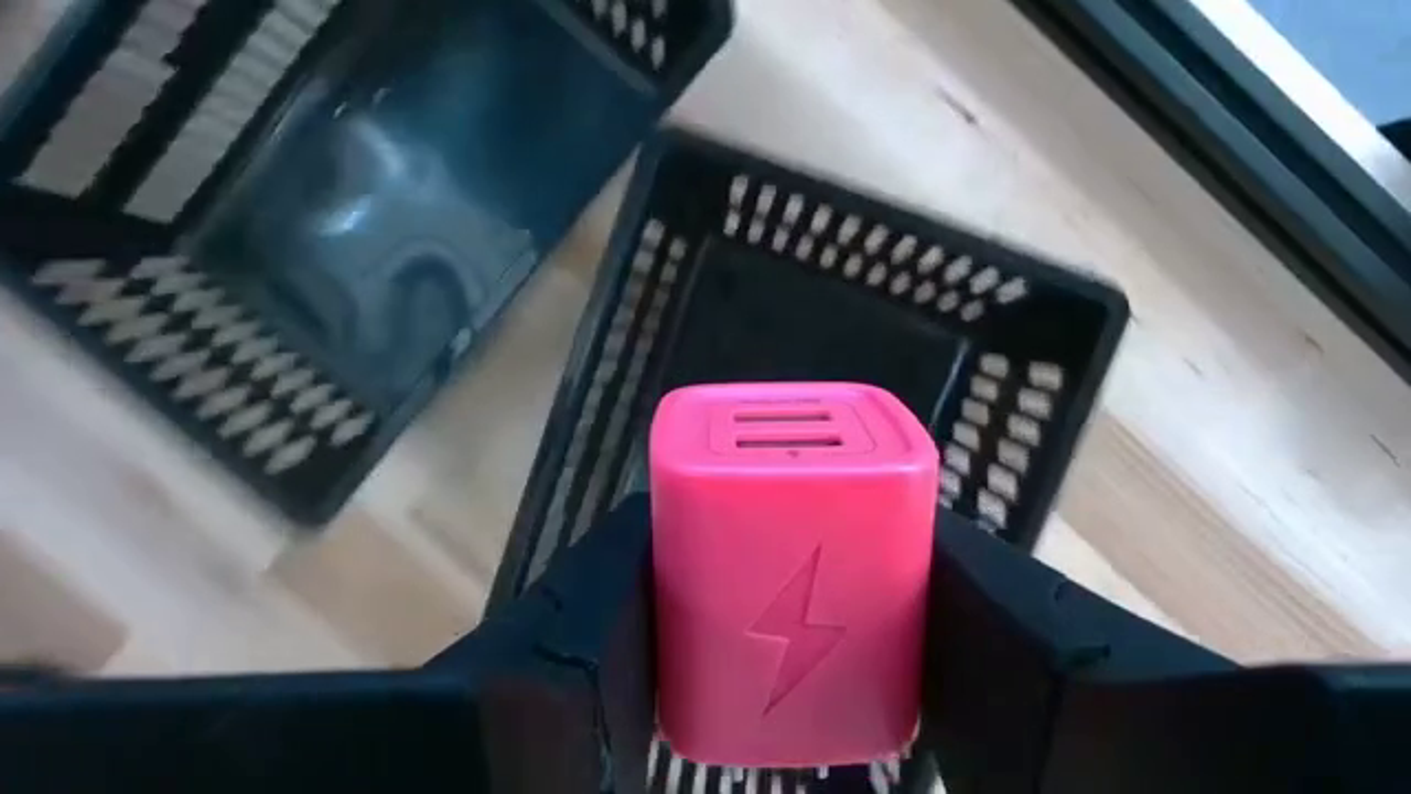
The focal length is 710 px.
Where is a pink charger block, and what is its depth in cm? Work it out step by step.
Pixel: (796, 464)
Edges: (655, 575), (927, 575)
Span in pixels = 927 - 655 = 272 px
Physical span: about 3.0 cm
Distance from the camera = focal length * physical span / span in pixels = 710 * 3.0 / 272 = 7.8 cm
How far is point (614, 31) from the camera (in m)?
0.193
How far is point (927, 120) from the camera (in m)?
0.204
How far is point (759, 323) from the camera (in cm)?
20.7
